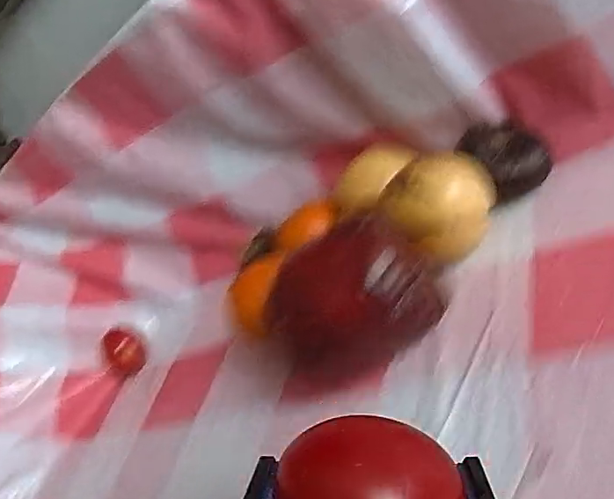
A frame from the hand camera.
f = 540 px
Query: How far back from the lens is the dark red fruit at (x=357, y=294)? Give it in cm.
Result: approximately 17.4 centimeters
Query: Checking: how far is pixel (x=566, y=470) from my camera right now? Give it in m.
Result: approximately 0.124 meters
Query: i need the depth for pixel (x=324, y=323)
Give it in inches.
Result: approximately 7.0 inches
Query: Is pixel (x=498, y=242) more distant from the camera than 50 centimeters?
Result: no
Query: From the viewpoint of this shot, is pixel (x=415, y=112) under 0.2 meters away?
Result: no
